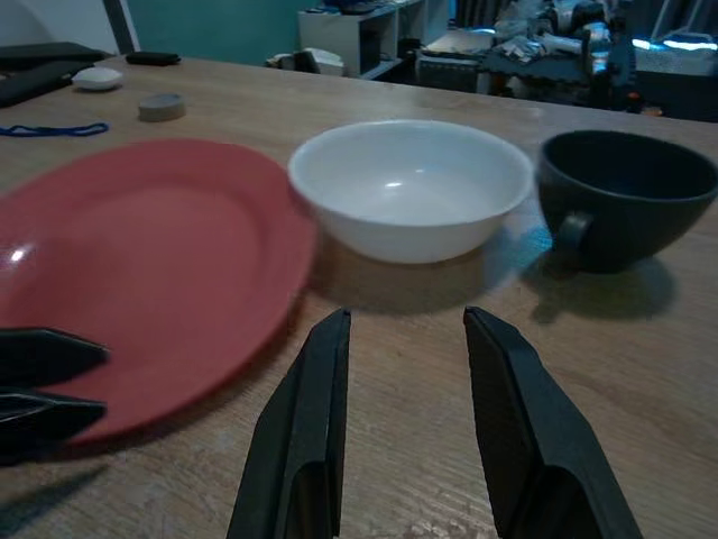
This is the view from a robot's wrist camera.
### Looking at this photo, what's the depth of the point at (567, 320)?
238 mm.

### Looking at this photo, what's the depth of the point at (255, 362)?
211 mm.

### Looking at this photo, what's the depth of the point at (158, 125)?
473 mm.

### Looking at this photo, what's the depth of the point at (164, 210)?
317 mm.

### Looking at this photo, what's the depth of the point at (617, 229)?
232 mm.

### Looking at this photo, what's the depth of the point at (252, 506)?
63 mm.

